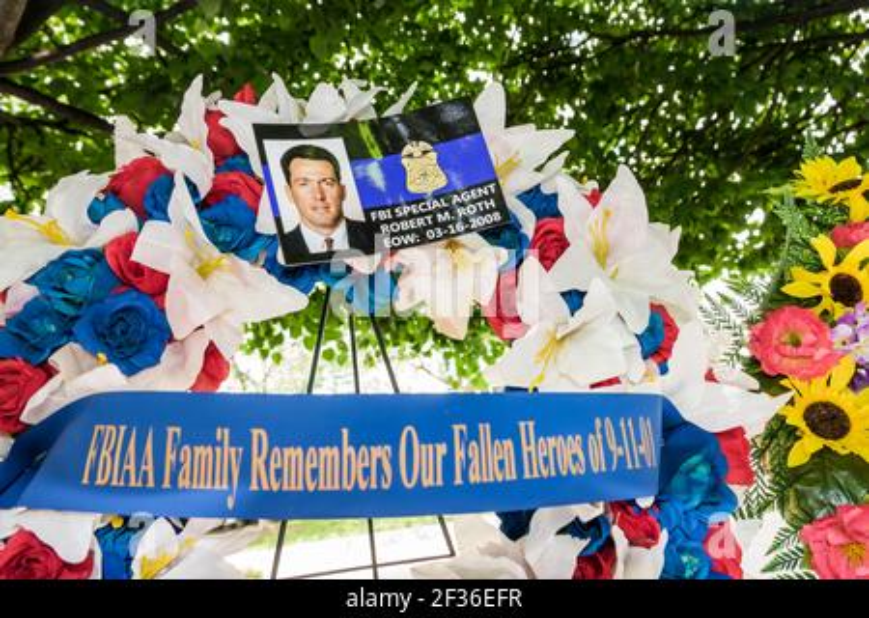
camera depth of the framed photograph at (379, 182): 150 cm.
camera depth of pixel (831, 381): 160 cm.
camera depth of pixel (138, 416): 131 cm.
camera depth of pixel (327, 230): 146 cm.
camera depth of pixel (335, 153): 150 cm.
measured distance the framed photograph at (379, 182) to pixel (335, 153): 7 cm.
